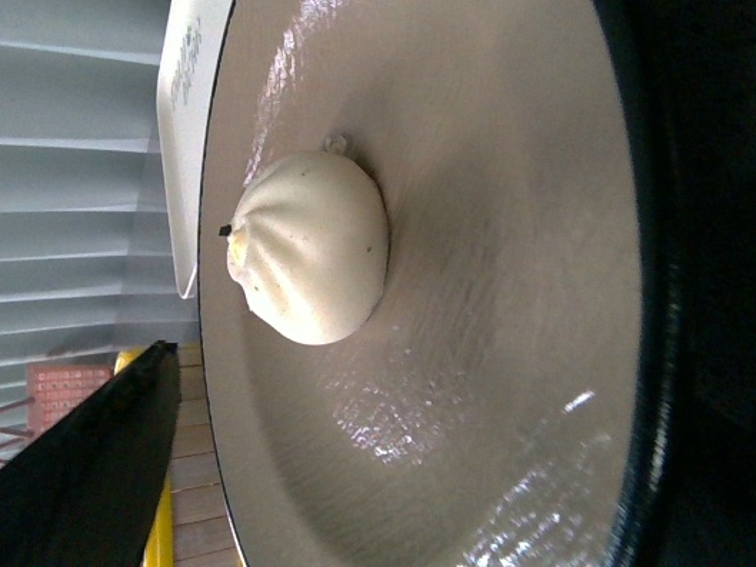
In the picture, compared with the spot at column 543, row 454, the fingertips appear higher.
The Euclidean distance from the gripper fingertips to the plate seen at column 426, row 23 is 8.2 centimetres.
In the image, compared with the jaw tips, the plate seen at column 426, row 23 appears higher.
